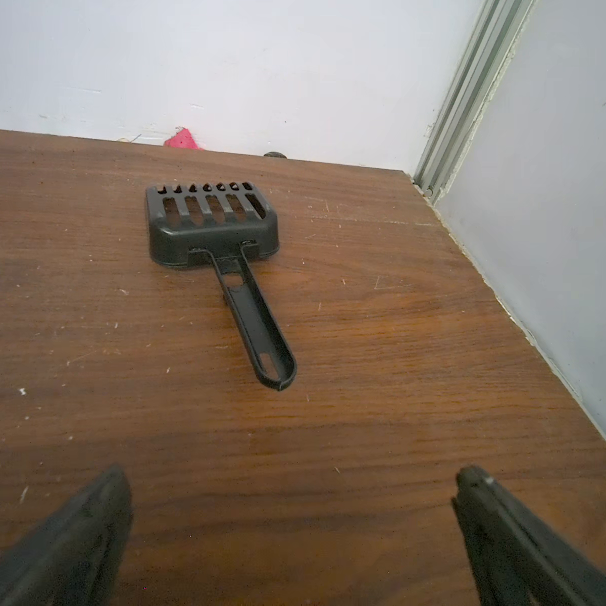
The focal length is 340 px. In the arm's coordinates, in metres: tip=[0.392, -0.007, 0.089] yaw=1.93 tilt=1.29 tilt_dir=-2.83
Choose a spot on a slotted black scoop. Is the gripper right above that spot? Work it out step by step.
Slotted black scoop: at (212, 225)
Spot straight below the gripper: (262, 560)
Error right in the picture ≈ -0.053 m
Error up in the picture ≈ 0.178 m
Picture right, in the arm's axes = (cos(yaw), sin(yaw)) = (cos(1.93), sin(1.93)) = (-0.352, 0.936)
Picture up, in the arm's axes = (-sin(yaw), cos(yaw)) = (-0.936, -0.352)
Move = error right × picture right + error up × picture up = -0.053 × (-0.352, 0.936) + 0.178 × (-0.936, -0.352) = (-0.148, -0.112) m
Goal = tip + move = (0.392, -0.007) + (-0.148, -0.112) = (0.244, -0.119) m
Length of the move = √((-0.148)² + (-0.112)²) = 0.186 m
Lined up (within 0.02 m)? 0.186 ≥ 0.02, so no
